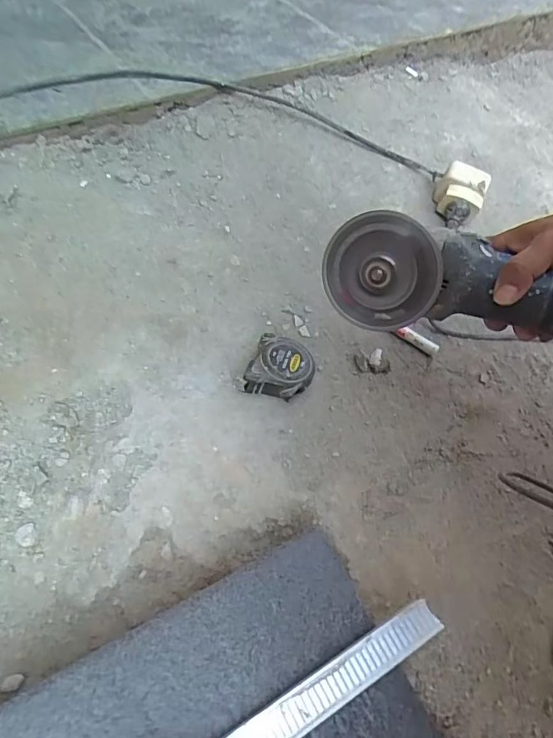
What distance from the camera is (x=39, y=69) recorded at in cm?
80.1

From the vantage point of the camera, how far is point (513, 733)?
442 mm

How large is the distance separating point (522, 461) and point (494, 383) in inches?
4.28

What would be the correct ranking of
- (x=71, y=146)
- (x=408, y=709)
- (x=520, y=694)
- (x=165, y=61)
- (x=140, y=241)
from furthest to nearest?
1. (x=165, y=61)
2. (x=71, y=146)
3. (x=140, y=241)
4. (x=520, y=694)
5. (x=408, y=709)

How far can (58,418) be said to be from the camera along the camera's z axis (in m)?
0.495

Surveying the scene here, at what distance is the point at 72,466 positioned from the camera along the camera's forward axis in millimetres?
475

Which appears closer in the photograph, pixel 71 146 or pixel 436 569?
pixel 436 569

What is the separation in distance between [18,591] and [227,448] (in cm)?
22.1

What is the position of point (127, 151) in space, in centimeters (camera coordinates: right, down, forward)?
(-22.8, -33.1, 74.8)

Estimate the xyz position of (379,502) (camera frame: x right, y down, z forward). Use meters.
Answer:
(0.110, 0.143, 0.525)

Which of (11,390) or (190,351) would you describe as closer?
(11,390)

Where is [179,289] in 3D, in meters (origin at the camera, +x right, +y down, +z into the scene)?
(-0.121, -0.101, 0.617)

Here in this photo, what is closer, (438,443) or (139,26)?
(438,443)

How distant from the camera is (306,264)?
2.254 ft

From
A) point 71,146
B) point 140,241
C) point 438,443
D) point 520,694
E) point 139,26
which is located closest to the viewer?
point 520,694

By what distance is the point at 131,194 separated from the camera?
69.6cm

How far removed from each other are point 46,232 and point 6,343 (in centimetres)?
16.7

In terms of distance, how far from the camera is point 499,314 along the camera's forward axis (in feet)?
1.291

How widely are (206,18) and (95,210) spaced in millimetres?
597

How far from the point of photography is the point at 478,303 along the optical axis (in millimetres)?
391

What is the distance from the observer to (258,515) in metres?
0.492

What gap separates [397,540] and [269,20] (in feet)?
3.261

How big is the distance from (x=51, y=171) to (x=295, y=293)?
0.389 meters
